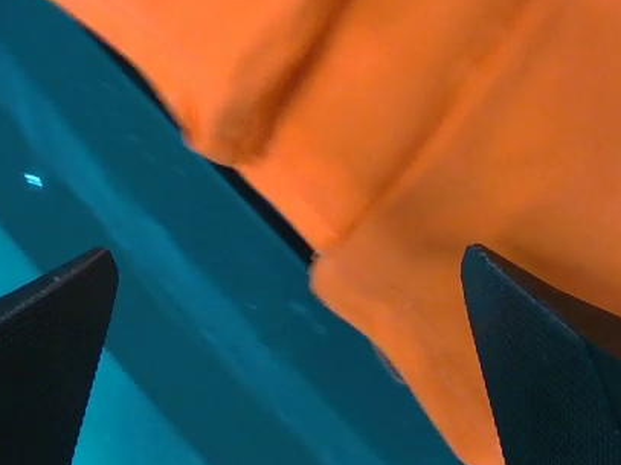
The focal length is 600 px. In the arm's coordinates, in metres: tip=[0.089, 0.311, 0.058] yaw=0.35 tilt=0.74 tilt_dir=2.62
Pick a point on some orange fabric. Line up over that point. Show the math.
Orange fabric: pixel (499, 31)
Spot straight below the gripper: (356, 207)
Offset right in the image ≈ 0.038 m
Offset up in the image ≈ 0.054 m
Image right, in the arm's axes = (cos(yaw), sin(yaw)) = (cos(0.35), sin(0.35)) = (0.939, 0.343)
Image up, in the arm's axes = (-sin(yaw), cos(yaw)) = (-0.343, 0.939)
Move = offset right × image right + offset up × image up = 0.038 × (0.939, 0.343) + 0.054 × (-0.343, 0.939) = (0.017, 0.064) m
Target = tip + move = (0.089, 0.311) + (0.017, 0.064) = (0.106, 0.375) m
Length of the move = √(0.017² + 0.064²) = 0.066 m
Already lined up (within 0.02 m)? 0.066 ≥ 0.02, so no
